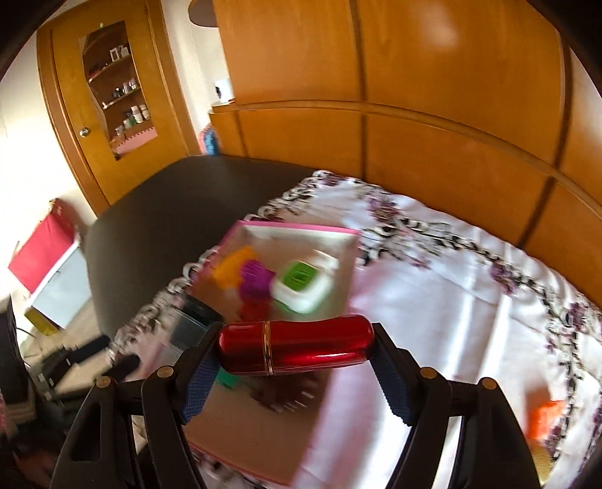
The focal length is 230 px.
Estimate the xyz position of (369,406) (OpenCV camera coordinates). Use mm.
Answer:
(69, 136, 180)

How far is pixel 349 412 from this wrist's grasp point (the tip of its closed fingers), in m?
0.125

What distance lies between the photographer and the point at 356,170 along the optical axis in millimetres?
471

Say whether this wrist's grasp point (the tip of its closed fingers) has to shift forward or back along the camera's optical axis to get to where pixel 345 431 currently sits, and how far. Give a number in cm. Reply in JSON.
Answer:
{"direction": "forward", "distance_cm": 3.8}

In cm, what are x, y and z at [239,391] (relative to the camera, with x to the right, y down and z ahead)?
(-5.7, 13.1, 20.4)

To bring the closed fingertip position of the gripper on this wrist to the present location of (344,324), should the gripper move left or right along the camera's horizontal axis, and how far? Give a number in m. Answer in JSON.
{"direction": "right", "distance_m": 0.021}

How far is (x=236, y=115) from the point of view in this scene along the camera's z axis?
560 mm

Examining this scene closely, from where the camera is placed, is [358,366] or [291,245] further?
[291,245]

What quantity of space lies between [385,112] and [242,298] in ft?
1.316

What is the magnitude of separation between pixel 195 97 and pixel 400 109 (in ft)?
5.491

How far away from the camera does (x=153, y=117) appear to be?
1269 millimetres

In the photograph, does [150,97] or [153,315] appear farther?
[150,97]

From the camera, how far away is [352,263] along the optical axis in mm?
265

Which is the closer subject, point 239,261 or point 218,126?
point 239,261

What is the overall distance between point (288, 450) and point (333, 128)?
53.8 cm

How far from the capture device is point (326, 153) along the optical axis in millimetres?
488

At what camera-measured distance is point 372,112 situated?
1.163 ft

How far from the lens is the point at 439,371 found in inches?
7.43

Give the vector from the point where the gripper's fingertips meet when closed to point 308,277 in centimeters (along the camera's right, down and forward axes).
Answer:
(1.2, -2.1, 10.9)

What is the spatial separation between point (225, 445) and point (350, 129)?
54.1 cm

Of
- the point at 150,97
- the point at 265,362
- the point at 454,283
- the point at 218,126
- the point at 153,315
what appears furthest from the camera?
the point at 150,97

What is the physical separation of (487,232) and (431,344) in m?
0.262

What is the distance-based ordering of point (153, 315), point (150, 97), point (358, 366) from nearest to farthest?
1. point (358, 366)
2. point (153, 315)
3. point (150, 97)

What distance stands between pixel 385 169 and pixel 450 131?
167mm

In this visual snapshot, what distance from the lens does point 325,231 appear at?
31.4 centimetres

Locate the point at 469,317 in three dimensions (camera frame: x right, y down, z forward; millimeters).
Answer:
(213, 67, 220)

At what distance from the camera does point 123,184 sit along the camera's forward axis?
1341 mm
